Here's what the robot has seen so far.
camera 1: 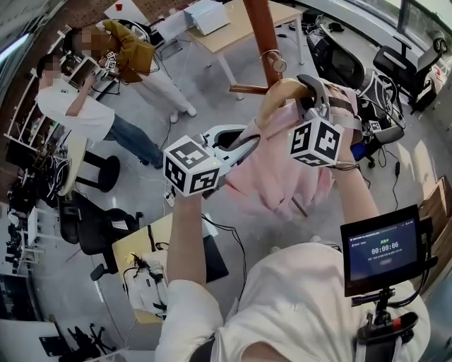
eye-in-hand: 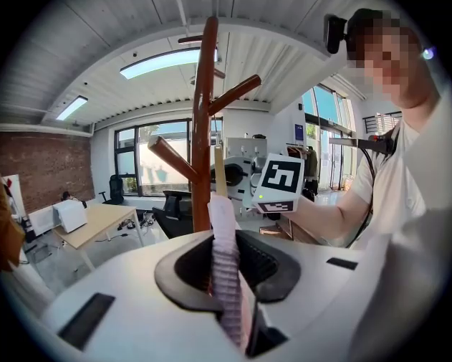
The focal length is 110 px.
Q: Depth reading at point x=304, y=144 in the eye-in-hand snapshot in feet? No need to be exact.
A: 9
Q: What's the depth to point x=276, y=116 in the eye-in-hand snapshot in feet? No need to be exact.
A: 8
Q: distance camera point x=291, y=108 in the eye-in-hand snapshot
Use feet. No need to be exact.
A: 8
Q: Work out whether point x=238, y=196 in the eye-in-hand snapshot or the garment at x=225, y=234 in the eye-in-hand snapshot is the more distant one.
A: point x=238, y=196 in the eye-in-hand snapshot
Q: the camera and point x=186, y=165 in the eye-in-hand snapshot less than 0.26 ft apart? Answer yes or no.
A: No.
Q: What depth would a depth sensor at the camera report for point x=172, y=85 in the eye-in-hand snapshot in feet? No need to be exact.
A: 5
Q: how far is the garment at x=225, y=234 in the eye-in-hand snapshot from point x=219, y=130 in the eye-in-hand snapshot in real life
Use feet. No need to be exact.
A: 10
